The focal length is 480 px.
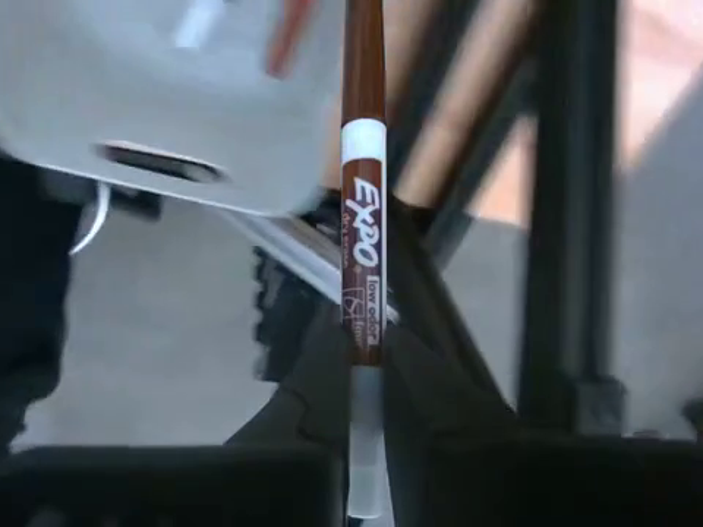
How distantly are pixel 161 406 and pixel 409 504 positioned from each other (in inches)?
54.70

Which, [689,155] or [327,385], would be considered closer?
[327,385]

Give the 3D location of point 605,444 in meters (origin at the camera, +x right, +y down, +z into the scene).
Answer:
(0.019, 0.014, 0.038)

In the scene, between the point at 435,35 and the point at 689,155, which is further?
the point at 689,155

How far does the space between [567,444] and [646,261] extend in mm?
1768

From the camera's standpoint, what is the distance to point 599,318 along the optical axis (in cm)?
16.0

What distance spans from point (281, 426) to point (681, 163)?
1.567m

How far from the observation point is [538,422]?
0.514 ft

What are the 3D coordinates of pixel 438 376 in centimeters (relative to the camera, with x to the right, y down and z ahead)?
(1.4, 1.9, 8.0)

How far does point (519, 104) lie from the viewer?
0.290 meters

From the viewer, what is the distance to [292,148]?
0.227 meters

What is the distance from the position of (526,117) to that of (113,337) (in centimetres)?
108.2

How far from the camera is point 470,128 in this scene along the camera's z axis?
0.301m

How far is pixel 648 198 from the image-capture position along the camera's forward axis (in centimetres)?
138.5

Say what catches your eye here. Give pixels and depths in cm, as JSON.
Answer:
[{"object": "brown-capped marker", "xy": [362, 220], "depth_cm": 9.7}]

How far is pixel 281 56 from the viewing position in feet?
0.831

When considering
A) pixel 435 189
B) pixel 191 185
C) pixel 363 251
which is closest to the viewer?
pixel 363 251

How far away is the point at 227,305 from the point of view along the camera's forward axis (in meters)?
1.110
